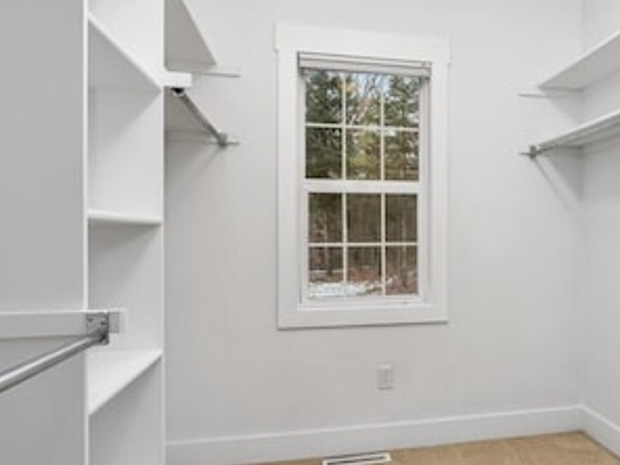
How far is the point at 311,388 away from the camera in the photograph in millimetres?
3085

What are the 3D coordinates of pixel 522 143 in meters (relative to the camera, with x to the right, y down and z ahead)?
(1.22, -0.51, 3.11)

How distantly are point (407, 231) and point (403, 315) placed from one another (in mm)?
491

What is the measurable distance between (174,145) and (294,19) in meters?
0.89

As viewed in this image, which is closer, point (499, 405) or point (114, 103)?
point (114, 103)

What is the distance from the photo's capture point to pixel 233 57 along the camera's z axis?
309 cm

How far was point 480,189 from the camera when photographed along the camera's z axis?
10.2 feet

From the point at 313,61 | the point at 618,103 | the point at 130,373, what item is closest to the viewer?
the point at 130,373

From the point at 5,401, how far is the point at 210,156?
6.23 feet

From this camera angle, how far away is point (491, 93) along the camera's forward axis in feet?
10.2

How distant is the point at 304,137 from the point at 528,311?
1595 mm

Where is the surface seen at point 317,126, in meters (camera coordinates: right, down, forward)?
(0.07, -0.58, 3.24)

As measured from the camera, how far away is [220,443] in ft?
10.0

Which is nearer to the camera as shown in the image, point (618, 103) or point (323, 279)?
point (618, 103)

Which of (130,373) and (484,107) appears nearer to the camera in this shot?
(130,373)

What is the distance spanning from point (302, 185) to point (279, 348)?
0.88 meters

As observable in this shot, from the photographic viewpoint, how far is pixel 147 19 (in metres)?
1.92

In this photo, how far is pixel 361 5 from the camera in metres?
3.12

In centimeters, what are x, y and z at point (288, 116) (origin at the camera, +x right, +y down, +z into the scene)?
(-8, -60, 308)

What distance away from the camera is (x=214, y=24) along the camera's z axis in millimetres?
3097

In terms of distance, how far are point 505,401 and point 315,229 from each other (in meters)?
1.45

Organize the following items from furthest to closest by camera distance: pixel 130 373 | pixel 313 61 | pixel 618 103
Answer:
pixel 313 61, pixel 618 103, pixel 130 373

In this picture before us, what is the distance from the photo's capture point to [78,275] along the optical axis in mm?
1332
